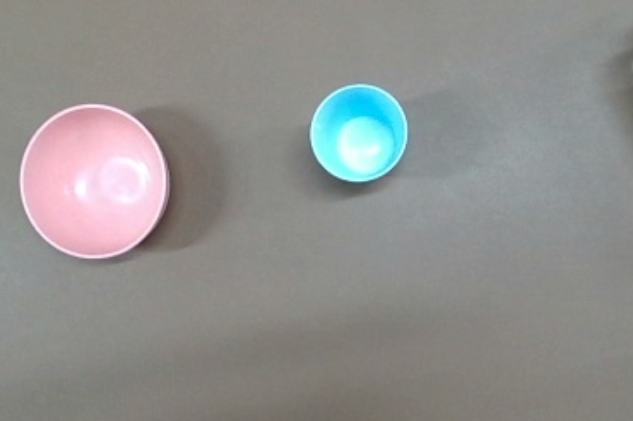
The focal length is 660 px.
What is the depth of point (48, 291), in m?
0.643
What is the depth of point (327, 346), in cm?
61.4
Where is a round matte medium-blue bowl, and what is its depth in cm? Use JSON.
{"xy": [358, 127], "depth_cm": 59.3}
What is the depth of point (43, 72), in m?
0.636
